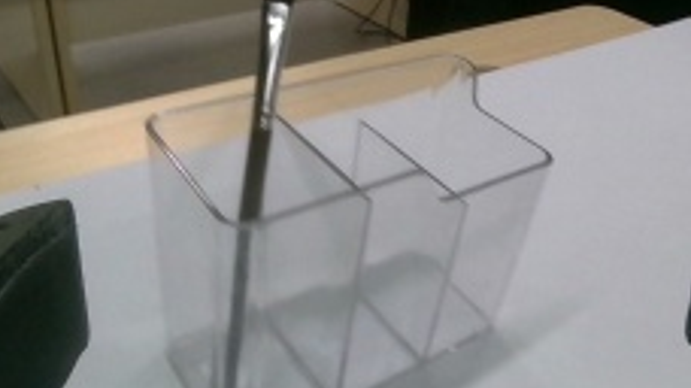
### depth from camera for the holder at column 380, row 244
19 cm

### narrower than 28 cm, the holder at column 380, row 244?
Yep

